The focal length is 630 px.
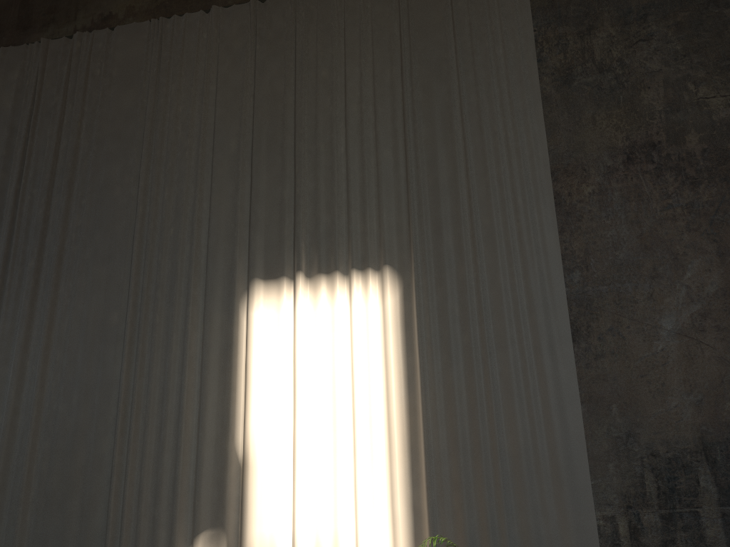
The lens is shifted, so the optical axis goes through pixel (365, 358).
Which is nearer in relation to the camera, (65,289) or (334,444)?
(334,444)

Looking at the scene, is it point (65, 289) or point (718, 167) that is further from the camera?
point (65, 289)

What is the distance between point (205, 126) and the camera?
828 cm

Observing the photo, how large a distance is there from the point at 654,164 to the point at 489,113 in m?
1.97

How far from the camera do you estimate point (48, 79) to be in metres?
9.04

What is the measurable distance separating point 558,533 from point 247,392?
11.8 ft

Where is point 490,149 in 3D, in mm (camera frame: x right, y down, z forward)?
(1466, -2451, 7343)

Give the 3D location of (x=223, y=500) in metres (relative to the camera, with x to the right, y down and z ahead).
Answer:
(-1.52, 1.53, 6.74)

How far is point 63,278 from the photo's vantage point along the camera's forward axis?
8.04m

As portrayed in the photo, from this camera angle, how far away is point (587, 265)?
691cm

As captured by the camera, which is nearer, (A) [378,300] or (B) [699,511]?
(B) [699,511]

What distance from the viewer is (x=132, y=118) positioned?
28.0 feet

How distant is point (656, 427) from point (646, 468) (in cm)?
43

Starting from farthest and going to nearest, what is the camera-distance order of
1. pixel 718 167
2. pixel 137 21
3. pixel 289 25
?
pixel 137 21, pixel 289 25, pixel 718 167

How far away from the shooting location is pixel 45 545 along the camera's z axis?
7030mm

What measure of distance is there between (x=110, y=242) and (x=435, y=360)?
176 inches

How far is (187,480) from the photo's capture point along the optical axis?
6967 mm

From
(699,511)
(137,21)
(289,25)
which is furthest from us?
(137,21)

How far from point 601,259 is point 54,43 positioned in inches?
328

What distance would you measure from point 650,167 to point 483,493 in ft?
13.6

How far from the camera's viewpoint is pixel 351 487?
6.62m

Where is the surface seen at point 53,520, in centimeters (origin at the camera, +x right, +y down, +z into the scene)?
(-354, 184, 711)

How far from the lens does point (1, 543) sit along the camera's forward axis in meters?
7.21
